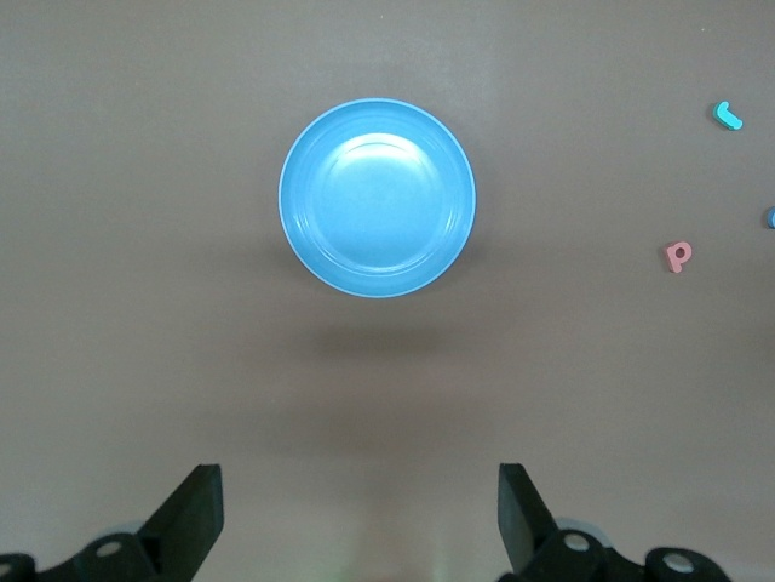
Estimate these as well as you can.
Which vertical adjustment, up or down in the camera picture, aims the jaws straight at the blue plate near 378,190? up
